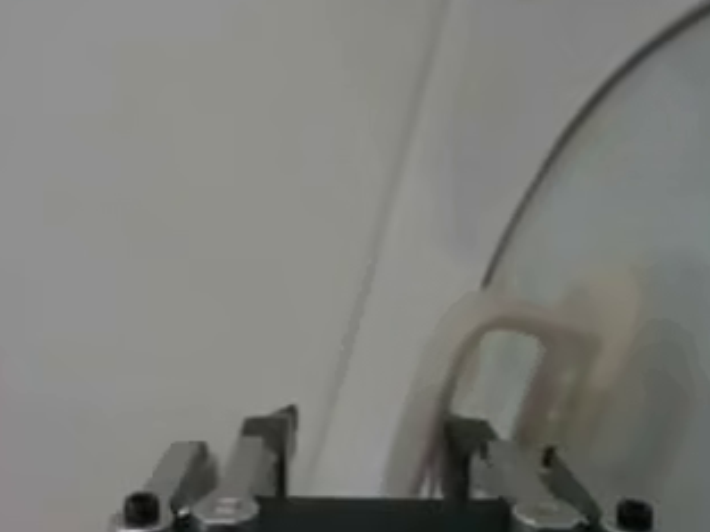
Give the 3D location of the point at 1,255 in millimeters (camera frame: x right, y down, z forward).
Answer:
(-271, -8, 565)

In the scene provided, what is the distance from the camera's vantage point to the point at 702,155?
0.221 metres

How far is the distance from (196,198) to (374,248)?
0.475 feet

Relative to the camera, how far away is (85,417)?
59.9 centimetres

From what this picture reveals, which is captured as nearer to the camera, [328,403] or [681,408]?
[681,408]

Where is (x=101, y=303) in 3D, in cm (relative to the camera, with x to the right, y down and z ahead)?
(-19.9, 2.9, 58.2)

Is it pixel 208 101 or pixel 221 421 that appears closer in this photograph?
pixel 208 101

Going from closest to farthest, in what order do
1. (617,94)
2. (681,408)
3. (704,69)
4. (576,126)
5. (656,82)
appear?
(681,408), (704,69), (656,82), (617,94), (576,126)

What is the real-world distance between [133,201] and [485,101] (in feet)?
0.943

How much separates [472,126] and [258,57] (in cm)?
20.3

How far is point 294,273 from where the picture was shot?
599mm

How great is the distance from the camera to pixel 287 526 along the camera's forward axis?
0.520 feet

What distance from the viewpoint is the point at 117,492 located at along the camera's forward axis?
2.016ft

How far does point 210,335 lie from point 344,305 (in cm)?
11.0

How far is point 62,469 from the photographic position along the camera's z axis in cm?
60.4

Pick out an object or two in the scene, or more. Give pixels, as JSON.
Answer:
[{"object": "handle", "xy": [494, 310]}]

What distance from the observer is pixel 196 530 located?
15.0 centimetres

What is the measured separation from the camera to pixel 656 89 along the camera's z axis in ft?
0.819
